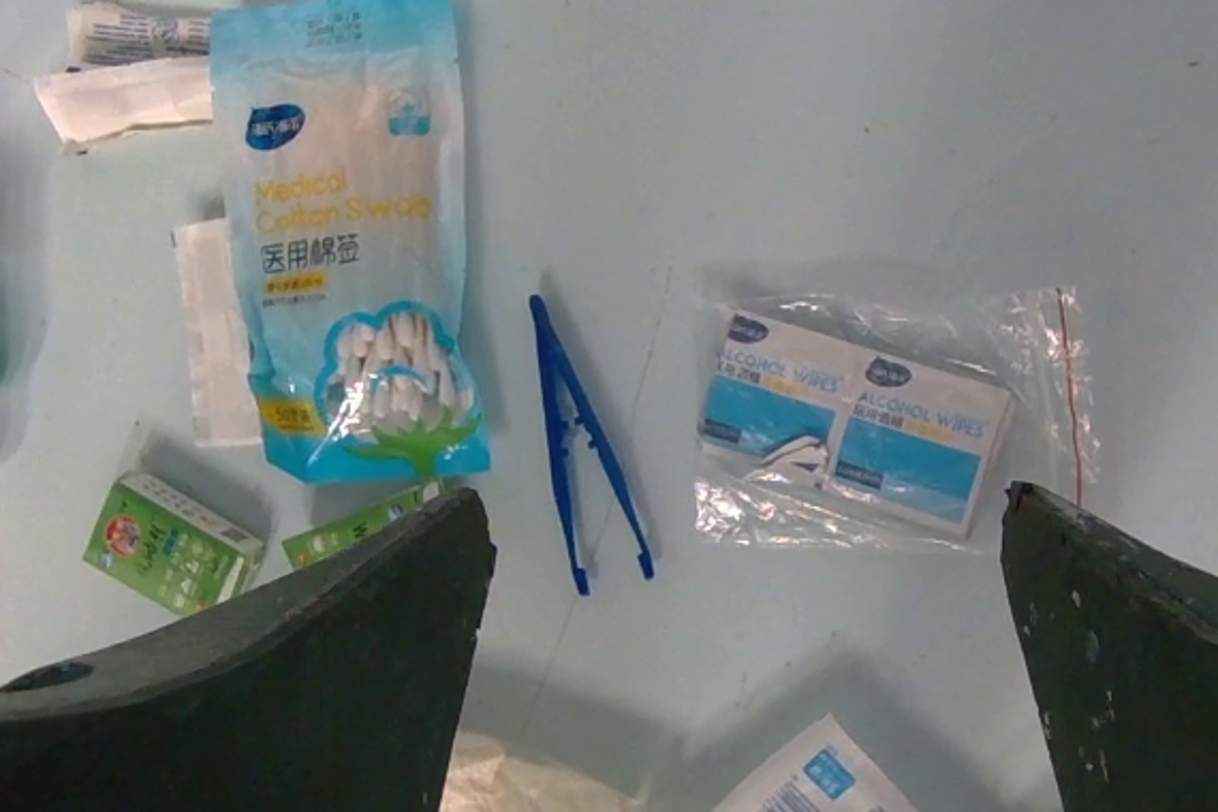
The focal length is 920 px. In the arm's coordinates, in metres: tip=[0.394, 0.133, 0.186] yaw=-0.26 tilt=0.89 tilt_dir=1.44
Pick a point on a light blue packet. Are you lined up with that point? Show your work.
Light blue packet: at (334, 63)
Spot straight below the gripper: (821, 445)
Error right in the picture ≈ -0.175 m
Error up in the picture ≈ 0.138 m
Picture right, in the arm's axes = (cos(yaw), sin(yaw)) = (cos(-0.26), sin(-0.26)) = (0.966, -0.257)
Picture up, in the arm's axes = (-sin(yaw), cos(yaw)) = (0.257, 0.966)
Move = error right × picture right + error up × picture up = -0.175 × (0.966, -0.257) + 0.138 × (0.257, 0.966) = (-0.134, 0.178) m
Target = tip + move = (0.394, 0.133) + (-0.134, 0.178) = (0.260, 0.311) m
Length of the move = √((-0.134)² + 0.178²) = 0.223 m
Lined up (within 0.02 m)? 0.223 ≥ 0.02, so no
